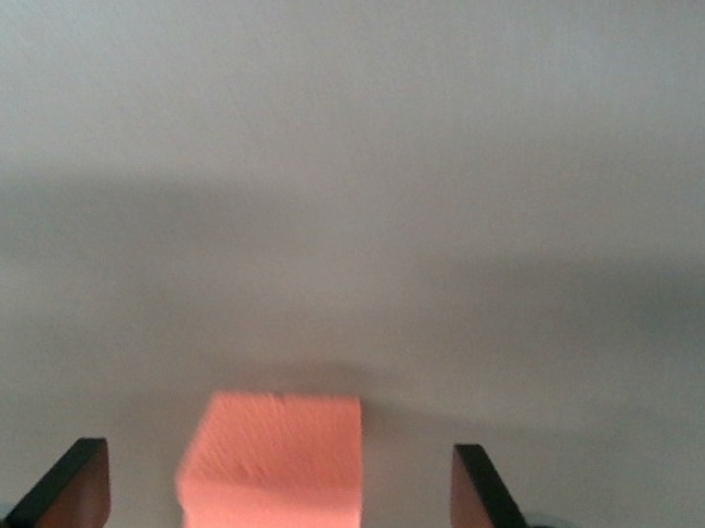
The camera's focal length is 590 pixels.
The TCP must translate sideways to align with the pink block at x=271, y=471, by 0.005 m to the left.
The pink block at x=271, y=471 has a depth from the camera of 0.194 m.
